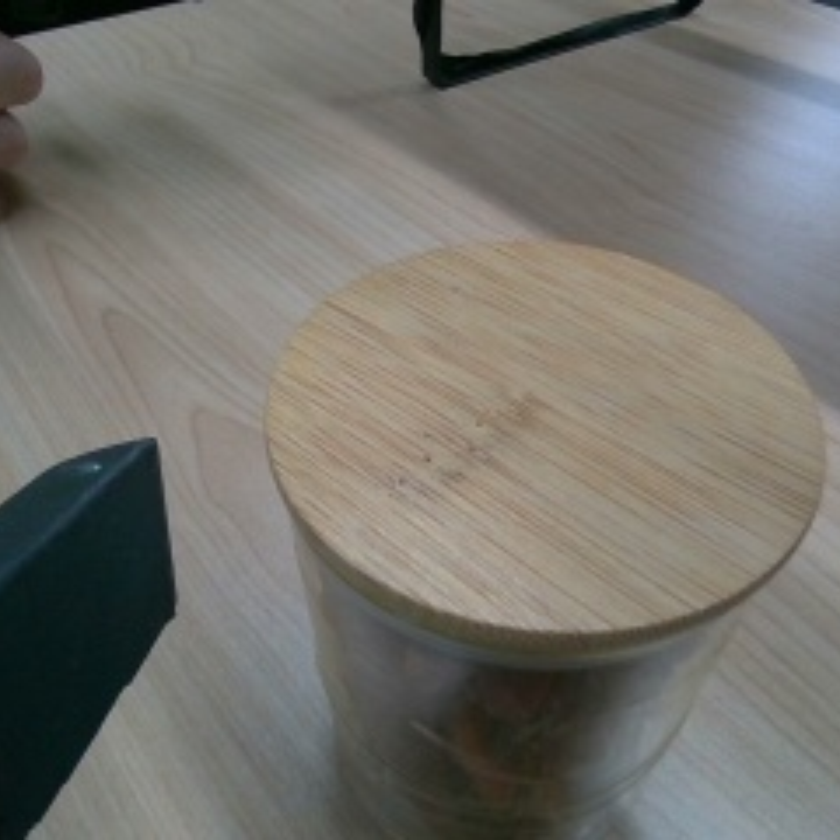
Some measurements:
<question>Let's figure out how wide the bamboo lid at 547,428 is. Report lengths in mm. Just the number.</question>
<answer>71</answer>
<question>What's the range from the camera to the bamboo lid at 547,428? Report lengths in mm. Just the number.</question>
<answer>105</answer>
